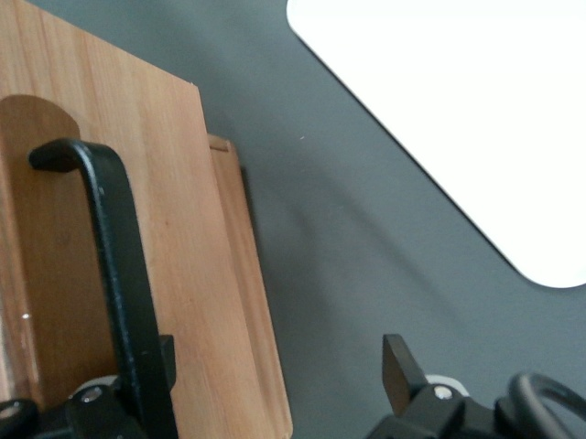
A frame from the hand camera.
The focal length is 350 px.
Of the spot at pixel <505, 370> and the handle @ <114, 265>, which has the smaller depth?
the handle @ <114, 265>
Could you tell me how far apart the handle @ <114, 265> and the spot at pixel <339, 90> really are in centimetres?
30.3 cm
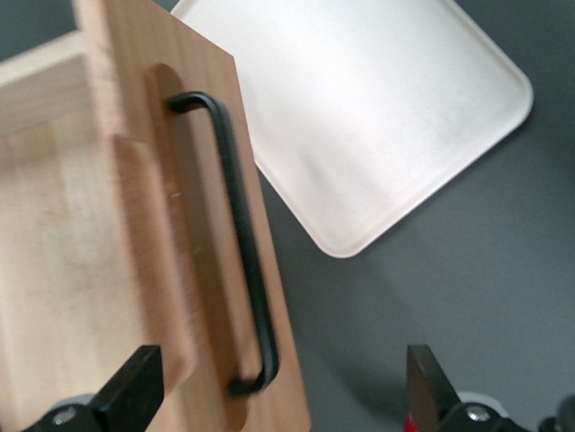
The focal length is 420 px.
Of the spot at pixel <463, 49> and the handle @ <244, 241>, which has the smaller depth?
the handle @ <244, 241>
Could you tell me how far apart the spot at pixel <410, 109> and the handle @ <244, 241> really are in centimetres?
30.1 cm
